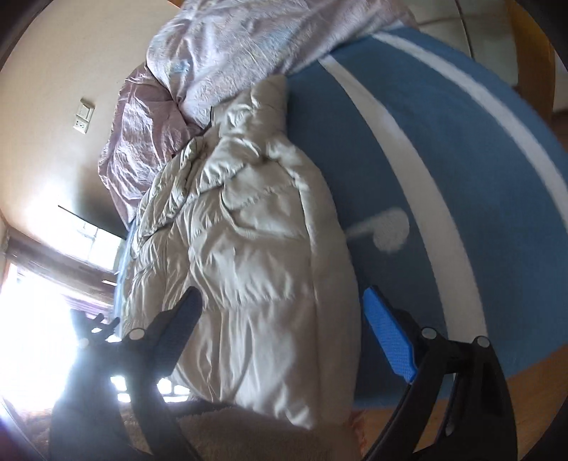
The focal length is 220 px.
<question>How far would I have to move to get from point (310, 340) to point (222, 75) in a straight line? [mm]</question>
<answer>497 millimetres</answer>
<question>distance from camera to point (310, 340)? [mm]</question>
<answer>118 millimetres</answer>
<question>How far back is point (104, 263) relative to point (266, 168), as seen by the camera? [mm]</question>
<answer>2194 millimetres</answer>
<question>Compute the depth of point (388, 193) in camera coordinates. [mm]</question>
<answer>166 millimetres</answer>
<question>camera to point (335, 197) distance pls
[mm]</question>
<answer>199 millimetres</answer>
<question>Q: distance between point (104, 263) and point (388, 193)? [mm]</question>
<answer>3617 millimetres</answer>
